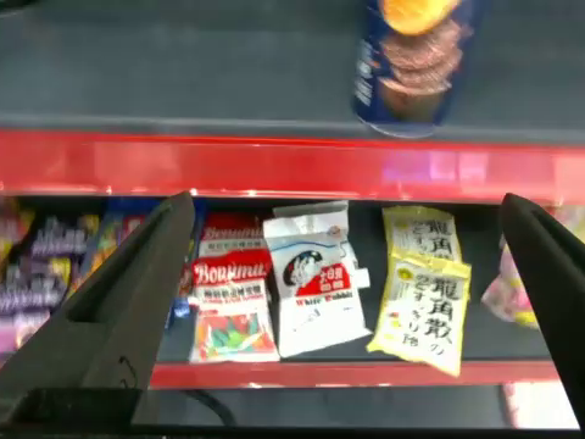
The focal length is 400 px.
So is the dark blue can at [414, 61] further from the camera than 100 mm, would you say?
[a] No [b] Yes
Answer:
b
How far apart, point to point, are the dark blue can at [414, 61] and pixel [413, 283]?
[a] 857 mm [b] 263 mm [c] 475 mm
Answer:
c
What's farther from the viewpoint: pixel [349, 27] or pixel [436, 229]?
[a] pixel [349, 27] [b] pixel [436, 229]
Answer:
b
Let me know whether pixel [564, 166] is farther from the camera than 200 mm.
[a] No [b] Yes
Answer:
b
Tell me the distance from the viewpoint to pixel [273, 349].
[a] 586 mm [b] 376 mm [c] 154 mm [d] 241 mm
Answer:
a
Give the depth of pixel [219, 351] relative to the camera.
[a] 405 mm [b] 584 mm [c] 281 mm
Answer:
b
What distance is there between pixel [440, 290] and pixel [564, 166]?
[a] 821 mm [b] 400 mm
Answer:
b
